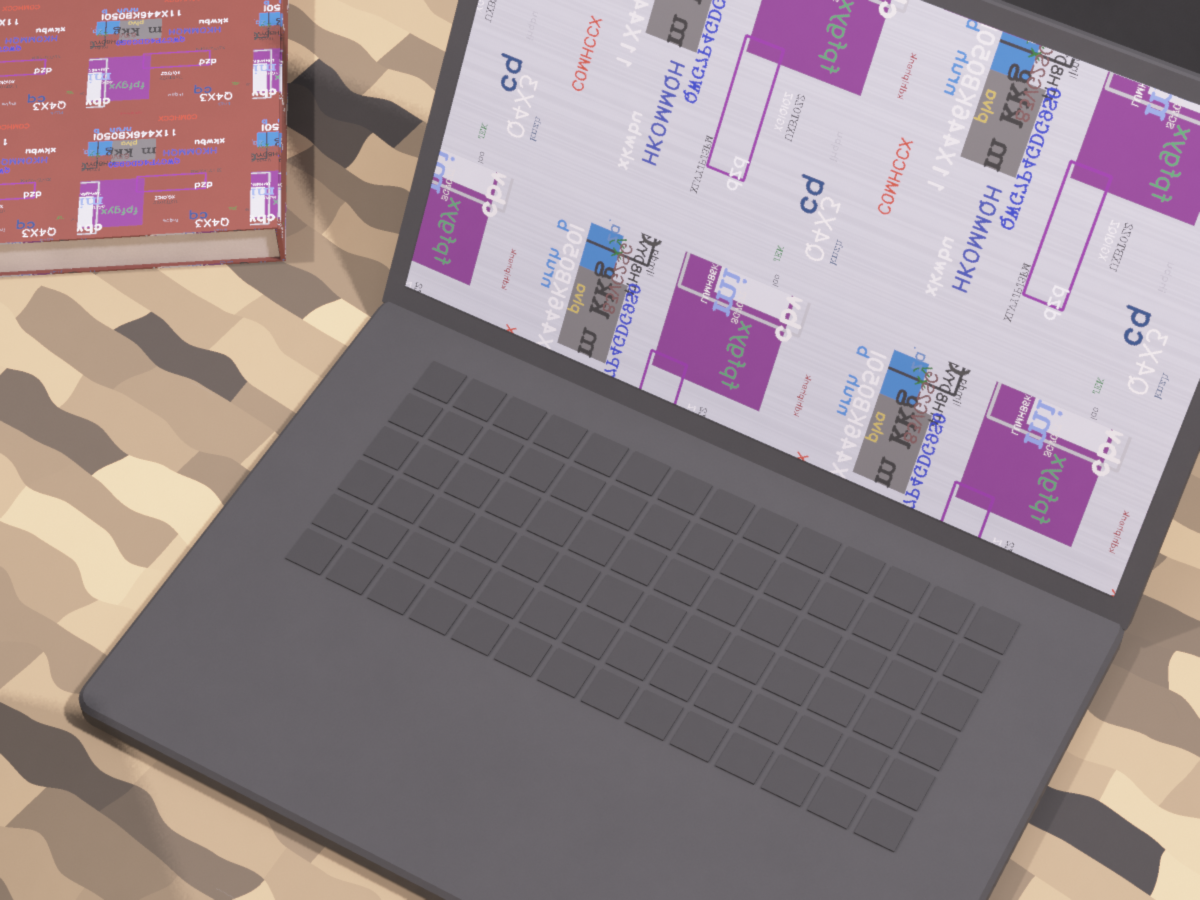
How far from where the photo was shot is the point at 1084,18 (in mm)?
1366

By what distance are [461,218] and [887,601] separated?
236mm

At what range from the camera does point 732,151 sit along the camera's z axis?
1.02m

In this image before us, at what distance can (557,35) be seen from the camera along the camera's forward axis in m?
1.04

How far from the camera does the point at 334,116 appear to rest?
1.18m

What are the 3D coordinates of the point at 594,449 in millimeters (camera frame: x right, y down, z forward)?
(-2, 0, 1056)

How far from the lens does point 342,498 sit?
1044 millimetres

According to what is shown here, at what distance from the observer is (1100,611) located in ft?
3.31

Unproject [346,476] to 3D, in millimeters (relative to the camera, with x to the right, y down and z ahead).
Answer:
(-101, 11, 1050)

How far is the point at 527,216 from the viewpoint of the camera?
3.493ft

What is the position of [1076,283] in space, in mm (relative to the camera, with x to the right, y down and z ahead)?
(177, -62, 976)

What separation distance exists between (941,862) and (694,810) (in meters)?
0.09

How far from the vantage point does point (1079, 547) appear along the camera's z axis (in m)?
1.00

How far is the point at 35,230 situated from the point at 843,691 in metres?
0.40

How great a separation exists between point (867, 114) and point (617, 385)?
15.7cm

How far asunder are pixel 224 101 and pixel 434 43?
0.353 feet

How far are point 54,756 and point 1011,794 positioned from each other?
358mm

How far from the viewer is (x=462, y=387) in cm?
107.6
